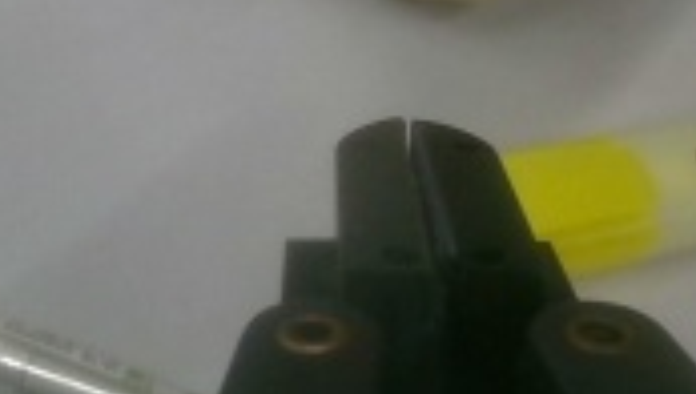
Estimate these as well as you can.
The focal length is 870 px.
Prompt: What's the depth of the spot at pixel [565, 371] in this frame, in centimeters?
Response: 6.9 centimeters, roughly.

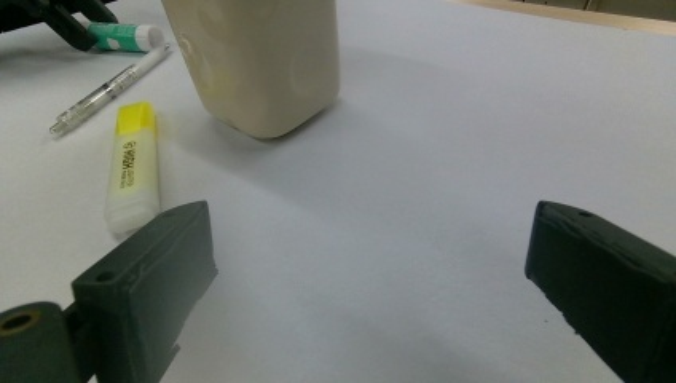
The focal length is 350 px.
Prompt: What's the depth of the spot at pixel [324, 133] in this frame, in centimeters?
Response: 22.8 centimeters, roughly.

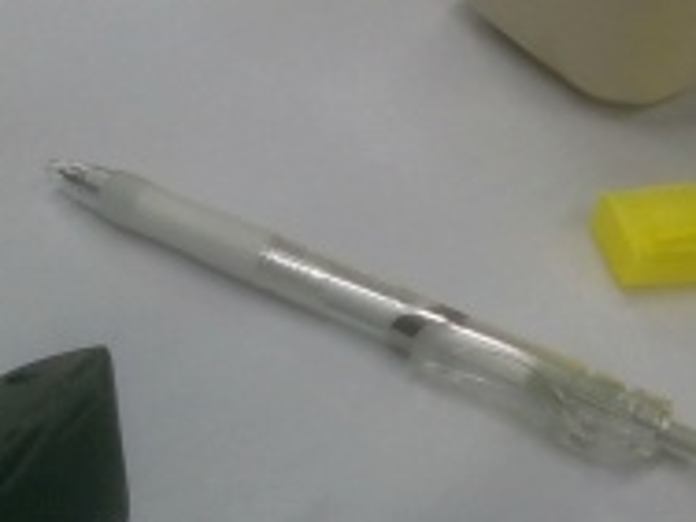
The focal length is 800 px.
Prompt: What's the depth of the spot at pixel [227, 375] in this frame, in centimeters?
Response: 15.2 centimeters, roughly.

